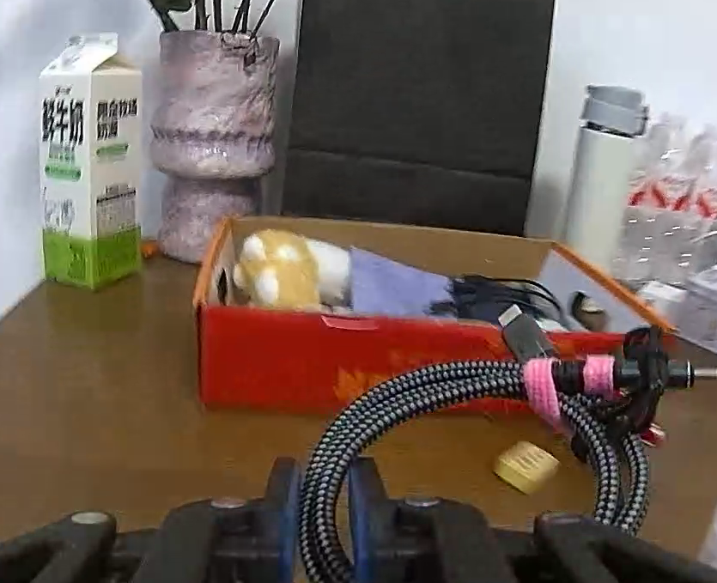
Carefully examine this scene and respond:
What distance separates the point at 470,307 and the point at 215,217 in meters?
0.282

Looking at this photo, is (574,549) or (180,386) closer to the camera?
(574,549)

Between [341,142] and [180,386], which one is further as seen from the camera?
[341,142]

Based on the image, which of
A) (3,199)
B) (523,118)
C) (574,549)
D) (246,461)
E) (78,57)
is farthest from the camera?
(3,199)

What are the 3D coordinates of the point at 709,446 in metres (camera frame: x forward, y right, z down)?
(0.419, 0.264, 0.113)

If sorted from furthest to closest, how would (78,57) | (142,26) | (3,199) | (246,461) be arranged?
(3,199) → (142,26) → (78,57) → (246,461)

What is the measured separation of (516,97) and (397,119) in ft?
0.408

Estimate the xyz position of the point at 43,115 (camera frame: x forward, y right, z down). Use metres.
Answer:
(0.530, -0.290, -0.167)

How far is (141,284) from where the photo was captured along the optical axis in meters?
0.591

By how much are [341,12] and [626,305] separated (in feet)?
1.265

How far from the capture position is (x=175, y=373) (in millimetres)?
439

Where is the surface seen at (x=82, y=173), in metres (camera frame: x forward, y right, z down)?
(0.529, -0.245, -0.108)

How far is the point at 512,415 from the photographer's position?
428mm

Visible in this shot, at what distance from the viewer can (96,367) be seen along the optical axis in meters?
0.433

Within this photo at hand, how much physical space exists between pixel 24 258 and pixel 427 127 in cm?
54.7

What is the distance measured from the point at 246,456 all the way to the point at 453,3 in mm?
483

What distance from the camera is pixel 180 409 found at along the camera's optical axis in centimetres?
39.5

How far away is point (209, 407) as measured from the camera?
1.314ft

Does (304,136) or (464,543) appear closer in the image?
(464,543)

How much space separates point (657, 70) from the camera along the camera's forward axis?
0.719 metres

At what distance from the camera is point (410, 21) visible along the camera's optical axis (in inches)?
23.77

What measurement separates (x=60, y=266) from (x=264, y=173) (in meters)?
0.229

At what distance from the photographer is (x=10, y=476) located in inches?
12.00
